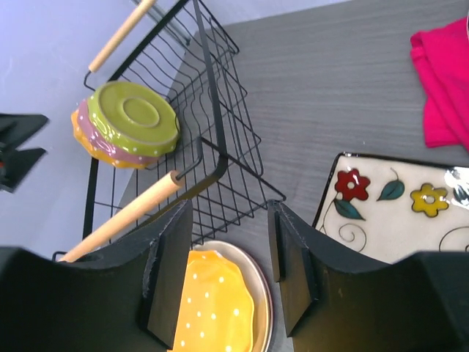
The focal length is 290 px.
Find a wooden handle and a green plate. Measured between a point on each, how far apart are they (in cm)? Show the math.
Wooden handle: pixel (101, 55), depth ≈ 60.2 cm
Green plate: pixel (134, 119), depth ≈ 56.6 cm
Gap across the image ≈ 16.6 cm
Depth gap = 60.2 - 56.6 = 3.6 cm
Straight-line distance = √(gap across the image² + depth gap²) = √(16.6² + 3.6²) = 17.0 cm
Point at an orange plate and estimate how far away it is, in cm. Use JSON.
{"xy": [217, 303], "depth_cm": 41.7}
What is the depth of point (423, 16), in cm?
41.0
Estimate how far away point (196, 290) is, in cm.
44.6
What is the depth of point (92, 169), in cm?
53.8
